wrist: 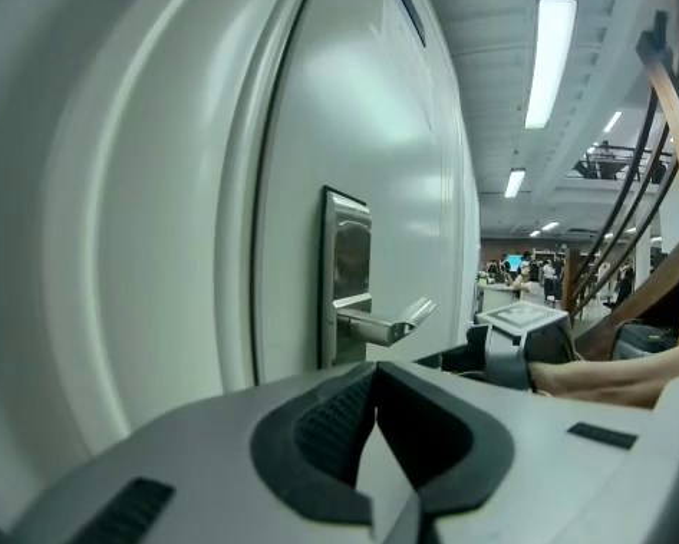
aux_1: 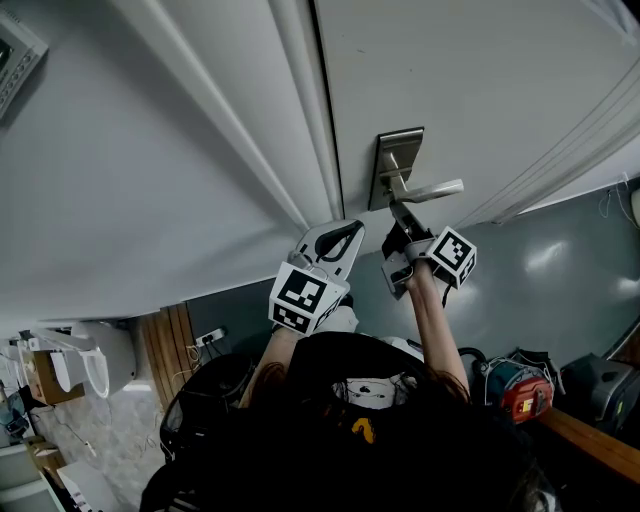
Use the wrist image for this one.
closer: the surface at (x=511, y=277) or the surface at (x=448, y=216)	the surface at (x=448, y=216)
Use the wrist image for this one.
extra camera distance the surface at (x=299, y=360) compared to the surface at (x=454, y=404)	11.5 centimeters
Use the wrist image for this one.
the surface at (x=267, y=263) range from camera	14.9 centimeters
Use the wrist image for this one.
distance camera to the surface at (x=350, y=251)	20.4 centimeters
